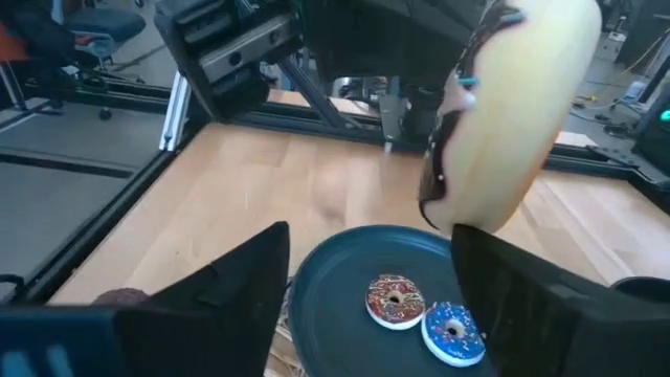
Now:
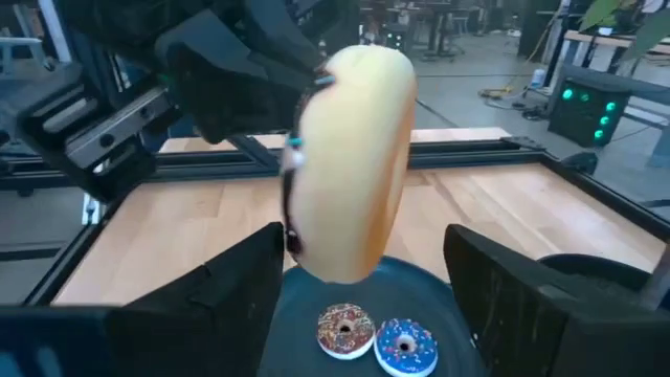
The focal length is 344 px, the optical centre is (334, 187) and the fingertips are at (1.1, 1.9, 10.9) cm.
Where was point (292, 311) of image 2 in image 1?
[346, 269]
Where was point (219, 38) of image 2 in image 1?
out of view
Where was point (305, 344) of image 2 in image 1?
[352, 304]
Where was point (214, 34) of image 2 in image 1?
out of view
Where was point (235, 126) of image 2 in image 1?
[355, 66]
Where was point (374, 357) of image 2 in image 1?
[420, 334]
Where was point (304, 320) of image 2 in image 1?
[356, 280]
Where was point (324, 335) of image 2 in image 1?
[373, 300]
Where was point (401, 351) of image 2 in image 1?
[450, 334]
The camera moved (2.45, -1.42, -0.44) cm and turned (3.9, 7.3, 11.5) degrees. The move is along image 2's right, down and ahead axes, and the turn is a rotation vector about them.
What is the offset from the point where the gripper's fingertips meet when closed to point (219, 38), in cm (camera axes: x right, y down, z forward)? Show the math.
In image 1: out of view, so can't triangulate
Estimated depth ≈ 14.9 cm
Right of the camera = (x - centre x) · depth / focal length = (219 - 334) · 14.9 / 344 = -5.0 cm
Down from the camera = (y - centre y) · depth / focal length = (38 - 187) · 14.9 / 344 = -6.5 cm
Offset = (right, down, depth) - fingertips = (-5.0, -6.5, 14.9) - (1.1, 1.9, 10.9) = (-6.1, -8.4, 4.0) cm
Would closing now pinch that exact spot? no
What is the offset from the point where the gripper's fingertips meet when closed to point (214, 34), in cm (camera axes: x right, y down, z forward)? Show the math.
In image 1: out of view, so can't triangulate
Estimated depth ≈ 14.9 cm
Right of the camera = (x - centre x) · depth / focal length = (214 - 334) · 14.9 / 344 = -5.2 cm
Down from the camera = (y - centre y) · depth / focal length = (34 - 187) · 14.9 / 344 = -6.6 cm
Offset = (right, down, depth) - fingertips = (-5.2, -6.6, 14.9) - (1.1, 1.9, 10.9) = (-6.3, -8.5, 4.0) cm
Would closing now pinch that exact spot? no
